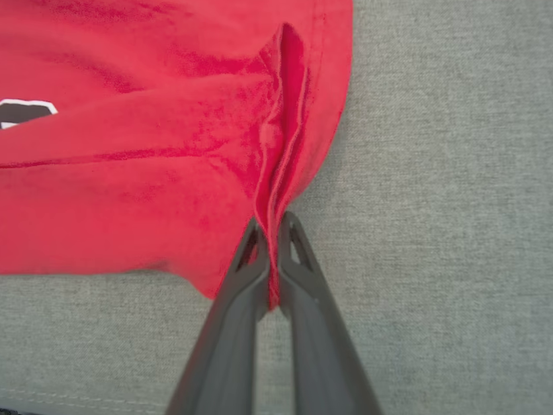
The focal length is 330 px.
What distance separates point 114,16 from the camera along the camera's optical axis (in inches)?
5.59

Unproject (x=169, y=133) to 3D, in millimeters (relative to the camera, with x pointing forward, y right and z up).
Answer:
(130, -43, 30)

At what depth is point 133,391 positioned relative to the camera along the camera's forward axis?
0.145 m

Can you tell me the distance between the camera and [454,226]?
13.4cm

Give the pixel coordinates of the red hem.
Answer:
(285,125)

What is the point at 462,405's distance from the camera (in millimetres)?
128

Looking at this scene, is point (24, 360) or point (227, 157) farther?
point (24, 360)

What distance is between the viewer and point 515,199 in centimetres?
13.3

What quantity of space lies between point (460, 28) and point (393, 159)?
70 millimetres

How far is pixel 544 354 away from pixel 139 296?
0.165 metres

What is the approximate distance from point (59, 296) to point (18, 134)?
7.8 cm

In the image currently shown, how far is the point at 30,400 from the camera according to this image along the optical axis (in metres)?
0.150

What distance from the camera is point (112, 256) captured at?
0.447ft

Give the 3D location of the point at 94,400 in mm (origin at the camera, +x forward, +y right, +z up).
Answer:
(147, -84, -89)

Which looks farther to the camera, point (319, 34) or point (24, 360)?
point (24, 360)

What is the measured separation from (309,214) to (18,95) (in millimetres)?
149

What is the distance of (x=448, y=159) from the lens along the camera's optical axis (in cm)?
13.7
